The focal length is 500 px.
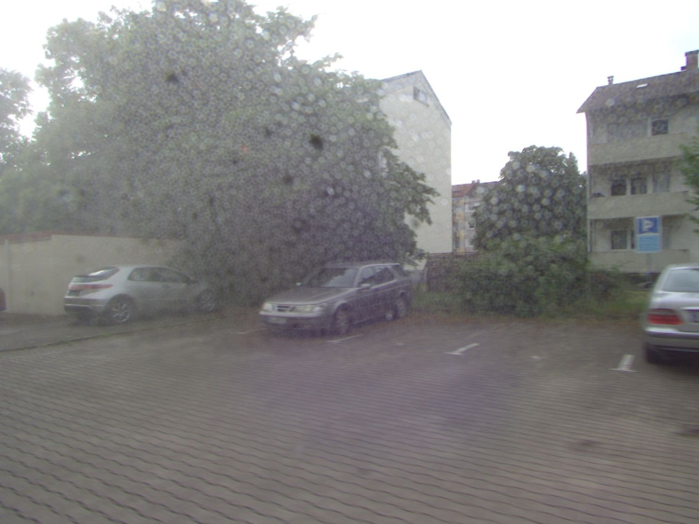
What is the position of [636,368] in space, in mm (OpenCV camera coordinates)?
(4042, 1442, 6861)

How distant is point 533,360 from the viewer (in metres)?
7.45

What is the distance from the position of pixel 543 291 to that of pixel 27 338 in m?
11.5

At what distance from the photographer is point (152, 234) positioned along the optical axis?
17196 mm

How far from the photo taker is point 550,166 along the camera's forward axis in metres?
54.5

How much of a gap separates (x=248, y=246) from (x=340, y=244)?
361 cm

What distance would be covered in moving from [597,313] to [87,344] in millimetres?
11003

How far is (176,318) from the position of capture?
543 inches

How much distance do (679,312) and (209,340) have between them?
8039 millimetres

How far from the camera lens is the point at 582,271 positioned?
12.4 metres

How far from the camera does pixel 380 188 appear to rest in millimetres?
15543

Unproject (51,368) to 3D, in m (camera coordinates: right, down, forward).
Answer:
(-4.53, 1.56, 7.85)

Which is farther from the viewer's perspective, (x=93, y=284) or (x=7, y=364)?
(x=93, y=284)

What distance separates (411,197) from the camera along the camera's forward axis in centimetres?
1599

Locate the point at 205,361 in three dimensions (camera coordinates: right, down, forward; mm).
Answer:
(-2310, 1536, 8152)

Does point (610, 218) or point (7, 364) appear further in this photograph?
point (610, 218)

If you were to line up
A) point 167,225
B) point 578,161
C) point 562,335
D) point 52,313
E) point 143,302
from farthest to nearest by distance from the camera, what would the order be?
1. point 578,161
2. point 167,225
3. point 52,313
4. point 143,302
5. point 562,335

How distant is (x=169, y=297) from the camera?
13.8 meters

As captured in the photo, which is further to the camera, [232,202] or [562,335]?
[232,202]

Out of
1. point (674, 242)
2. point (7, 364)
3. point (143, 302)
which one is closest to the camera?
point (7, 364)

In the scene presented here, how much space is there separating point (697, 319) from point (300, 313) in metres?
6.60

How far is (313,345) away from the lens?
9.13m

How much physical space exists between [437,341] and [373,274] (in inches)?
118
